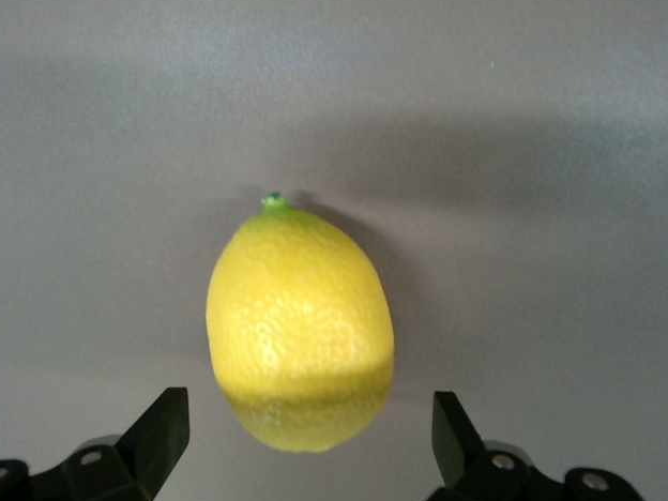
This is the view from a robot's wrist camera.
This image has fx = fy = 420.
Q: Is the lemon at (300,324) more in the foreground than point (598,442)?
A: yep
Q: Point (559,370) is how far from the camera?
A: 7.0 inches
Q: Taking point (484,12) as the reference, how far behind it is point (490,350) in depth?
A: 1.5 inches
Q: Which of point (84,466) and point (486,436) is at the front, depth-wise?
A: point (84,466)
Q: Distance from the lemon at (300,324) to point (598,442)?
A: 6.3 inches
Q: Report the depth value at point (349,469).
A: 8.1 inches
